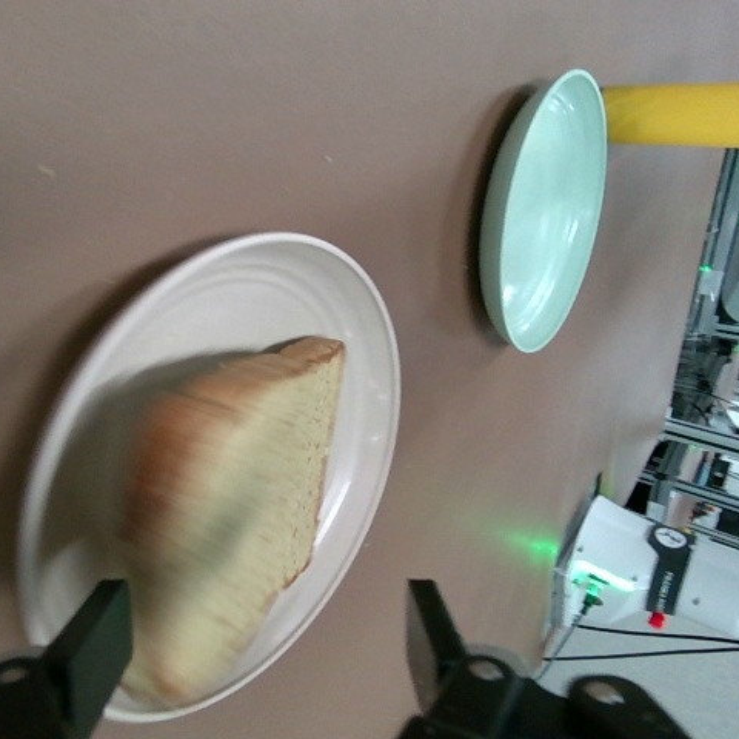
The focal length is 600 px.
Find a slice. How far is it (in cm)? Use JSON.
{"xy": [225, 496], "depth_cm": 20.3}
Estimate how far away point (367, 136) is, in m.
0.283
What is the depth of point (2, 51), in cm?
15.7
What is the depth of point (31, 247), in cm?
17.5
